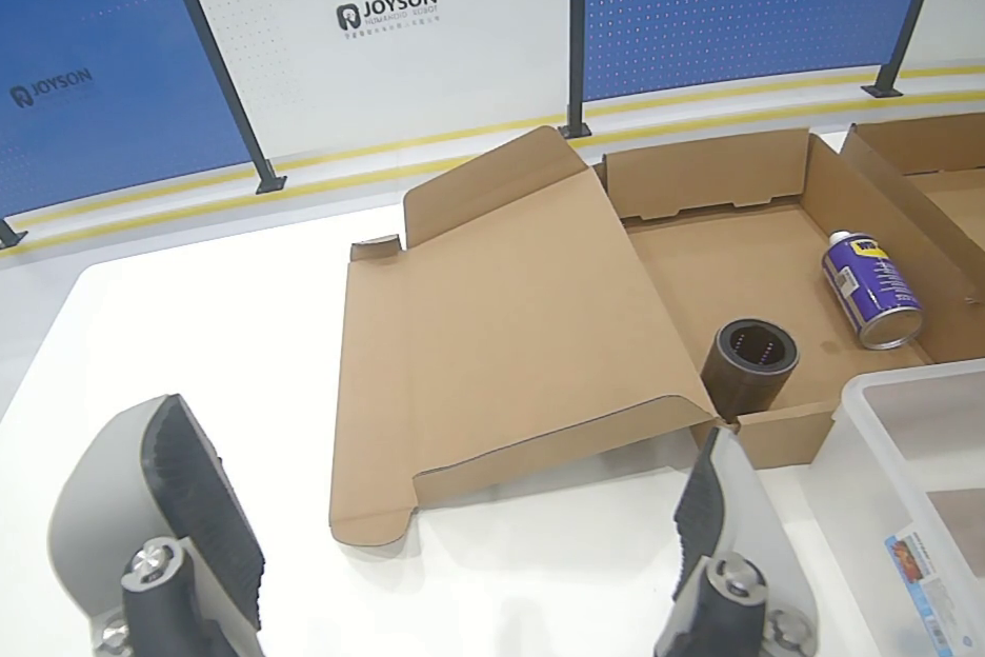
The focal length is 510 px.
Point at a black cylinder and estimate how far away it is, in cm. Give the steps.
Location: (750, 359)
Endpoints: (711, 348), (779, 390)
Size in pixels = √((779 − 711)² + (390 − 348)²) = 80 px
Real size ≈ 4.9 cm
Distance = focal length × real size ÷ size in pixels = 510 × 4.9 ÷ 80 = 31.2 cm
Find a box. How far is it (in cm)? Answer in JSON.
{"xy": [961, 472], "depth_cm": 31.9}
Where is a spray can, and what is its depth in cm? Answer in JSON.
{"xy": [882, 310], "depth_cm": 36.1}
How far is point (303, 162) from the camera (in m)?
2.420
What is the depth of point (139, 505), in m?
0.094
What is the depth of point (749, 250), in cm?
47.5
